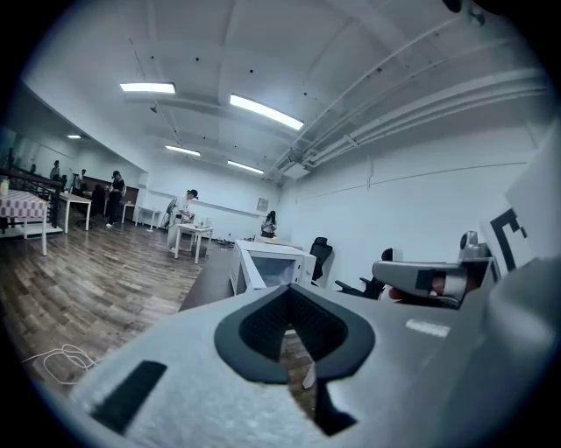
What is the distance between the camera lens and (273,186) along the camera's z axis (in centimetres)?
564.0

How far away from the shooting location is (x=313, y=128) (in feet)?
8.737

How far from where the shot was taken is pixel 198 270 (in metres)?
2.234

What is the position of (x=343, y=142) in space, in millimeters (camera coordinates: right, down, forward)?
(999, -1355, 1929)

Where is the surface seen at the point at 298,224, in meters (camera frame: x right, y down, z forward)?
(0.426, 0.067, 3.844)

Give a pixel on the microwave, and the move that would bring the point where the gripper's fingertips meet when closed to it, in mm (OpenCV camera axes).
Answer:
[273,263], offset (-83, 235, 777)

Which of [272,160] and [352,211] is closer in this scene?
[352,211]

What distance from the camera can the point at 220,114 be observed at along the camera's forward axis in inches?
91.51

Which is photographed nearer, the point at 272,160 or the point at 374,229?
the point at 374,229

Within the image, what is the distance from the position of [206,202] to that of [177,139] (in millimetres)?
2442

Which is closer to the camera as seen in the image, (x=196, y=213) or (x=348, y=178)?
(x=348, y=178)

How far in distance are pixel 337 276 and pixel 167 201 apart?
6.054 metres

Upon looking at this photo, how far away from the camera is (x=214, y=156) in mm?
4363

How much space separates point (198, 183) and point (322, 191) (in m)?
4.477

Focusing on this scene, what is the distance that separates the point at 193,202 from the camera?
4472 millimetres

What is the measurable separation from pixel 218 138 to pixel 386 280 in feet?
15.684

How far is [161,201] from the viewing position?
4025mm

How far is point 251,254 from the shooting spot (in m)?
0.608
